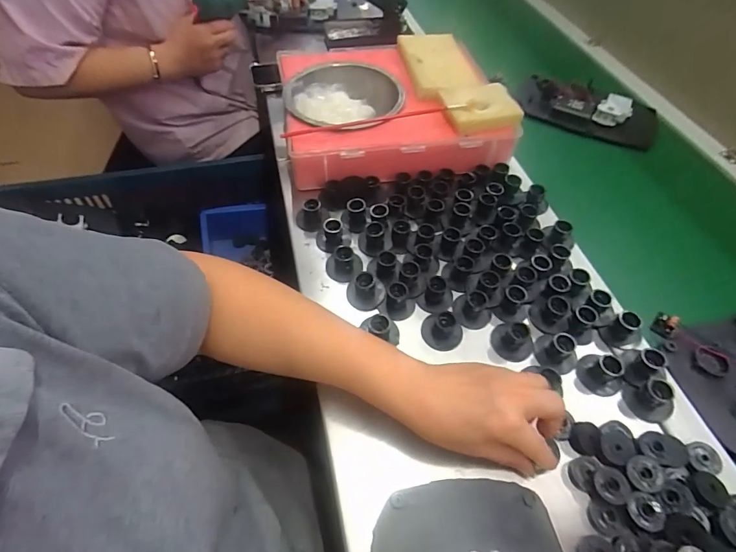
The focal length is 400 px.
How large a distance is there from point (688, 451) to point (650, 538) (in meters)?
0.09

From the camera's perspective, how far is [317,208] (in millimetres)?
476

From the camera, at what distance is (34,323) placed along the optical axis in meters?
0.19

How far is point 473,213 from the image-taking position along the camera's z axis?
50.6 cm

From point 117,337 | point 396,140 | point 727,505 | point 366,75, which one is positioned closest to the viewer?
point 117,337

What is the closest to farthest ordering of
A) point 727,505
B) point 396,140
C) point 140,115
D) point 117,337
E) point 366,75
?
1. point 117,337
2. point 727,505
3. point 396,140
4. point 366,75
5. point 140,115

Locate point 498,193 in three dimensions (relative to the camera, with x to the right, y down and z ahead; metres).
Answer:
(0.166, -0.105, 0.502)

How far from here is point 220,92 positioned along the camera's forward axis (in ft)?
2.49

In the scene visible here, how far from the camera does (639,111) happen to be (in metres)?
0.62

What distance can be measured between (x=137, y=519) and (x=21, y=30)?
0.64 m

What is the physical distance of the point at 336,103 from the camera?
1.788 ft

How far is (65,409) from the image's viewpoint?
0.635ft

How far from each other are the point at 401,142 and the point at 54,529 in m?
0.45

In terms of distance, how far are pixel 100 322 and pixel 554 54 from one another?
120.9 cm

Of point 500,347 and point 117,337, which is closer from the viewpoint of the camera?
point 117,337

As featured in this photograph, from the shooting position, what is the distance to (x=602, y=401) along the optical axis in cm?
40.1

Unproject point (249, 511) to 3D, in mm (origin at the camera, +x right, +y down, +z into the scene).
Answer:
(-97, 193, 324)

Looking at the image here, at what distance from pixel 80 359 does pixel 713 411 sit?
50.6 centimetres

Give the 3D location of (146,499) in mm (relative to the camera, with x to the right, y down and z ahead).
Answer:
(-120, 121, 213)

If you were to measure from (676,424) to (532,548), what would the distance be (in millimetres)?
184

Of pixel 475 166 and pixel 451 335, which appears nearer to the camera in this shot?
pixel 451 335

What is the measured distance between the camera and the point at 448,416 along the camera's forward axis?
29.9cm

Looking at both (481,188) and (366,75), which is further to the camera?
(366,75)
